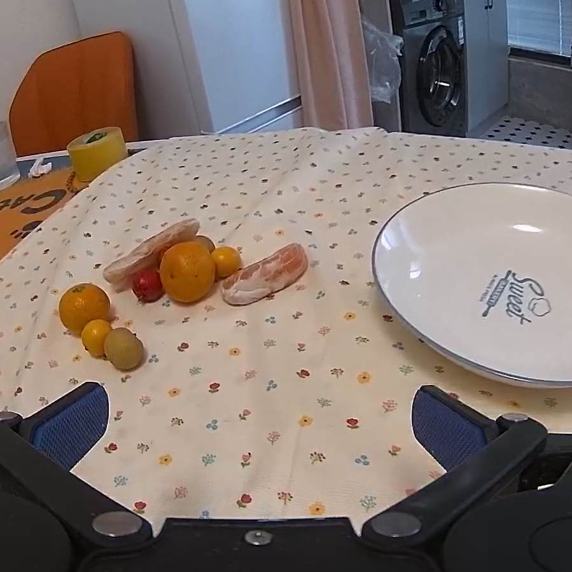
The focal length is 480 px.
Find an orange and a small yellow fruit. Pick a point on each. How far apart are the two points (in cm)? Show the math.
Orange: at (186, 268), depth ≈ 33.6 cm
Small yellow fruit: at (93, 334), depth ≈ 31.4 cm
Offset in the image plane ≈ 7.8 cm
Depth offset = 33.6 − 31.4 = 2.2 cm
Distance = √(offset in the image plane² + depth offset²) = √(7.8² + 2.2²) = 8.1 cm
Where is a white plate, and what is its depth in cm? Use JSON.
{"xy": [529, 286], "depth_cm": 29.3}
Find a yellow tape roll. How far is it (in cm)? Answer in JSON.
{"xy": [97, 151], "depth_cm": 59.4}
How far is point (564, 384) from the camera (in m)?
0.194
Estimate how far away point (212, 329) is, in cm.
32.5
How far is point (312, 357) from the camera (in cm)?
28.7
